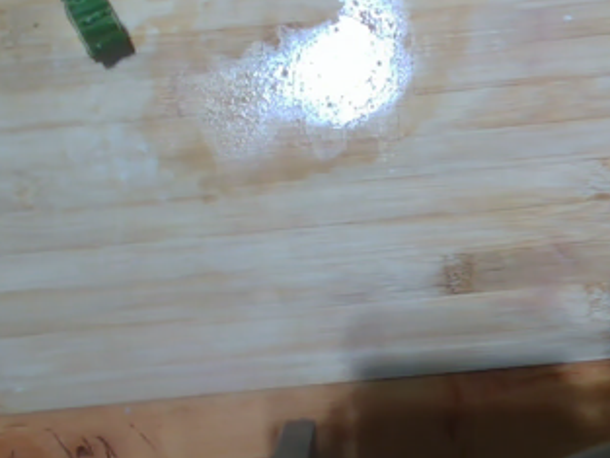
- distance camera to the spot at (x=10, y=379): 42 centimeters
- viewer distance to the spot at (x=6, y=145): 42 centimeters
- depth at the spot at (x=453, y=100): 41 centimeters
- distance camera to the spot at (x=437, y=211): 41 centimeters
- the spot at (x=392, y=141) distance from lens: 41 centimeters
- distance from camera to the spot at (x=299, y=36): 41 centimeters
